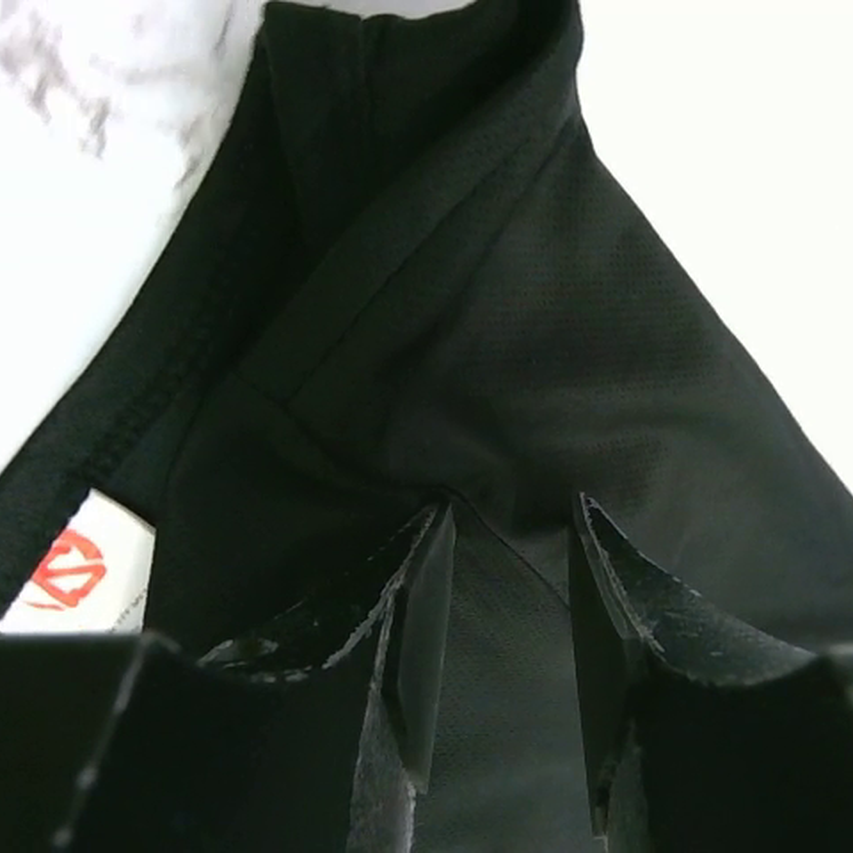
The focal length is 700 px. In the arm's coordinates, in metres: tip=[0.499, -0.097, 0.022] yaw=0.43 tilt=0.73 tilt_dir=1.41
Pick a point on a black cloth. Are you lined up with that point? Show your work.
Black cloth: pixel (406, 302)
Spot straight below the gripper: (487, 501)
Gap right in the picture ≈ -0.018 m
Gap up in the picture ≈ 0.045 m
Picture right, in the arm's axes = (cos(yaw), sin(yaw)) = (cos(0.43), sin(0.43)) = (0.909, 0.417)
Picture up, in the arm's axes = (-sin(yaw), cos(yaw)) = (-0.417, 0.909)
Move = gap right × picture right + gap up × picture up = -0.018 × (0.909, 0.417) + 0.045 × (-0.417, 0.909) = (-0.035, 0.033) m
Goal = tip + move = (0.499, -0.097) + (-0.035, 0.033) = (0.464, -0.064) m
Distance to move = √((-0.035)² + 0.033²) = 0.048 m
Lined up (within 0.02 m)? 0.048 ≥ 0.02, so no
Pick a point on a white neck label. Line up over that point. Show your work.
White neck label: pixel (89, 581)
Spot straight below the gripper: (487, 501)
Gap right in the picture ≈ -0.079 m
Gap up in the picture ≈ -0.001 m
Picture right, in the arm's axes = (cos(yaw), sin(yaw)) = (cos(0.43), sin(0.43)) = (0.909, 0.417)
Picture up, in the arm's axes = (-sin(yaw), cos(yaw)) = (-0.417, 0.909)
Move = gap right × picture right + gap up × picture up = -0.079 × (0.909, 0.417) + (-0.001) × (-0.417, 0.909) = (-0.071, -0.034) m
Goal = tip + move = (0.499, -0.097) + (-0.071, -0.034) = (0.428, -0.131) m
Distance to move = √((-0.071)² + (-0.034)²) = 0.079 m
Lined up to begin with (within 0.02 m)? 0.079 ≥ 0.02, so no
